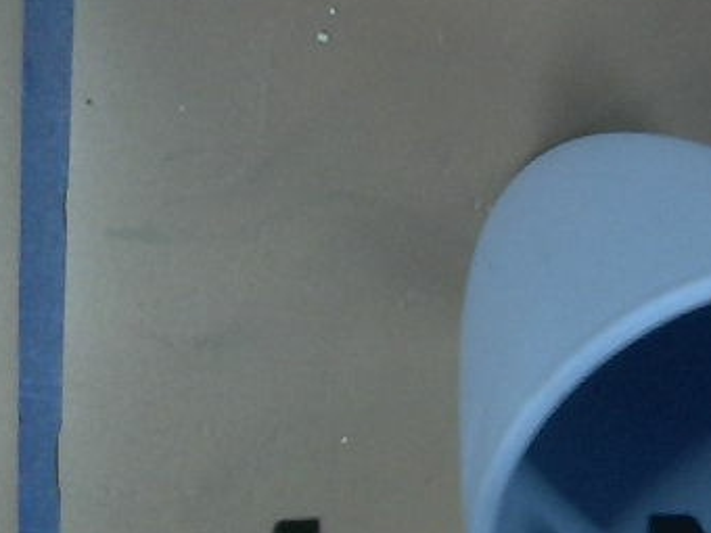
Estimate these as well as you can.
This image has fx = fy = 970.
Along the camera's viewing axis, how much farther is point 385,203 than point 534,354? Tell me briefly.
by 75 mm

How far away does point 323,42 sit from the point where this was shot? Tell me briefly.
That's 197 mm.

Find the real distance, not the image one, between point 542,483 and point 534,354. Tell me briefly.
Around 51 mm, point to point.

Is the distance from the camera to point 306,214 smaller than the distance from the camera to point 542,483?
no

